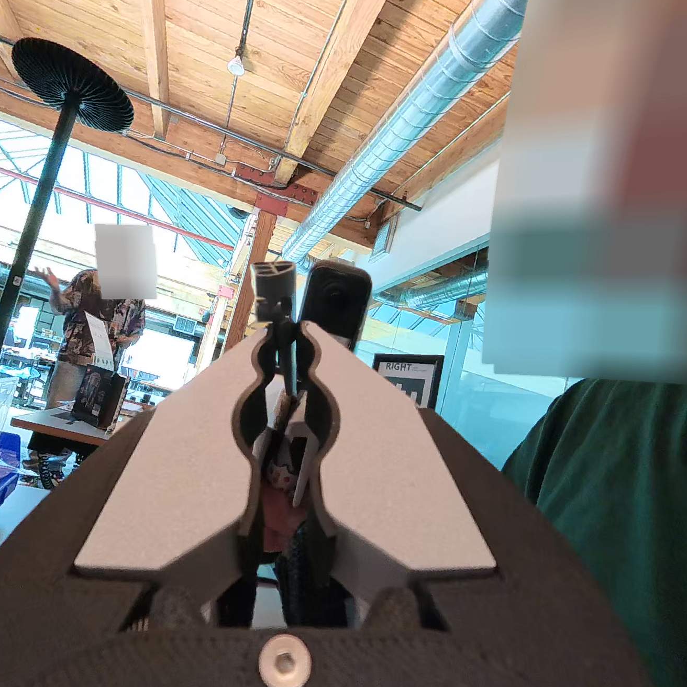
Work out how far the surface at (486, 444) is from the camera's viewpoint. -> 3.61 m from the camera.
Estimate the distance from the camera to the surface at (263, 576). -> The camera is 0.55 m from the surface at (263, 576).
What's the distance between the surface at (462, 392) and the surface at (263, 576)? -> Around 3.52 m, point to point.
Is the surface at (306, 169) less than 9.9 m away from where the picture was taken? -> yes
